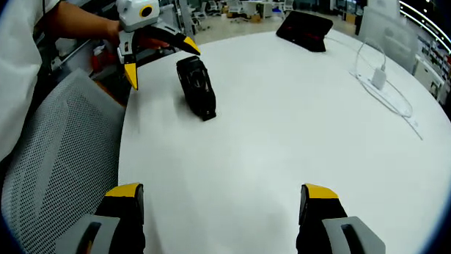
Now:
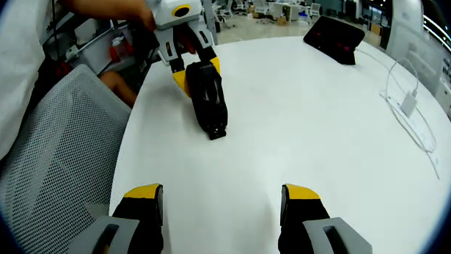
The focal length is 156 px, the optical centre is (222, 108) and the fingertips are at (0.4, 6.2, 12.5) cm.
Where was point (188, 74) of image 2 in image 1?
[179, 68]
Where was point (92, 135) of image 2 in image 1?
[90, 135]
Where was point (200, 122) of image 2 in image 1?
[192, 108]
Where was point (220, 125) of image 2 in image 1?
[210, 108]
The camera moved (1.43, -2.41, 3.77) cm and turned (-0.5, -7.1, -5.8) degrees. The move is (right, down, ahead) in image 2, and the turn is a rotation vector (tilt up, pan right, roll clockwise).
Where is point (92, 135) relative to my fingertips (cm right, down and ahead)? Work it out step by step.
Same point in image 1: (90, 135)
Lens distortion: too large to triangulate
Estimated depth ≈ 19.9 cm
Right of the camera ≈ -22.9 cm
Down from the camera ≈ 4.7 cm
Offset = (right, down, depth) − fingertips = (-22.9, 4.7, 19.9) − (0.4, 6.2, 12.5) = (-23.3, -1.5, 7.4) cm
If I closed now, would that point be between the fingertips? no
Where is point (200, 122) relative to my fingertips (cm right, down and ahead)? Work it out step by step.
Same point in image 1: (192, 108)
Lens distortion: too large to triangulate
Estimated depth ≈ 22.3 cm
Right of the camera = (x − centre x) × depth ÷ focal length = (200 − 222) × 22.3 ÷ 156 = -3.1 cm
Down from the camera = (y − centre y) × depth ÷ focal length = (122 − 108) × 22.3 ÷ 156 = 2.0 cm
Offset = (right, down, depth) − fingertips = (-3.1, 2.0, 22.3) − (0.4, 6.2, 12.5) = (-3.5, -4.2, 9.8) cm
If I closed now, would that point be between the fingertips? no
